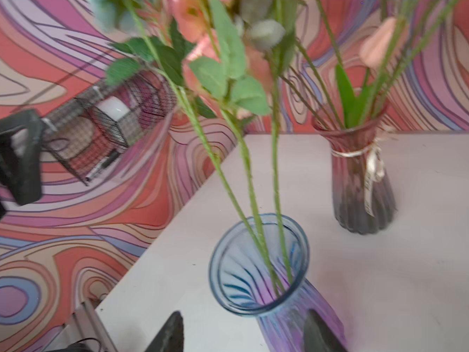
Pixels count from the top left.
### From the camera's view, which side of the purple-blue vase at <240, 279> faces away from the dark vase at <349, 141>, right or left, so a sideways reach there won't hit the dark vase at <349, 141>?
left

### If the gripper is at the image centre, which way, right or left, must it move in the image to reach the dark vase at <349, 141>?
right

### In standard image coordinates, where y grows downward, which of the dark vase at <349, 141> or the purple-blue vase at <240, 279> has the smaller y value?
the dark vase

